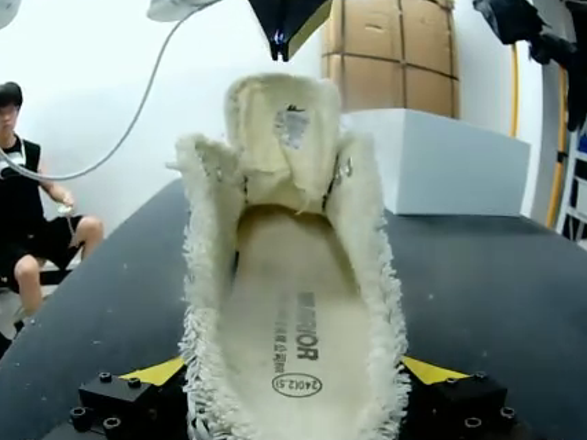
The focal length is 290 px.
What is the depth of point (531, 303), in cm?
17.4
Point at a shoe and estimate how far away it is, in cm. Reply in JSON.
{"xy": [296, 341], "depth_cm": 11.7}
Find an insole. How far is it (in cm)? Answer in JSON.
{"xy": [292, 314], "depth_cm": 13.3}
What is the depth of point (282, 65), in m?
1.290
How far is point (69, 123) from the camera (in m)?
1.203
